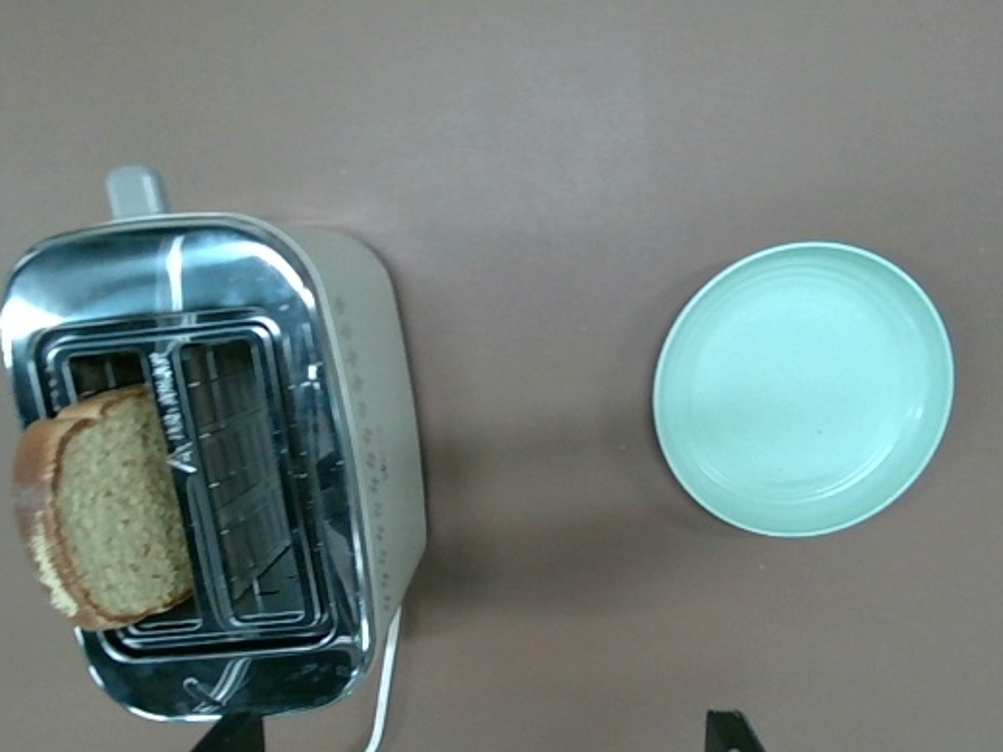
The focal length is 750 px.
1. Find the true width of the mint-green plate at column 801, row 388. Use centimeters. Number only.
20.1
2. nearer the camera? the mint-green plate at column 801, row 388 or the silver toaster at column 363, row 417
silver toaster
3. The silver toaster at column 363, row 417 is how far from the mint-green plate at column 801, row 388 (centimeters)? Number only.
30.4
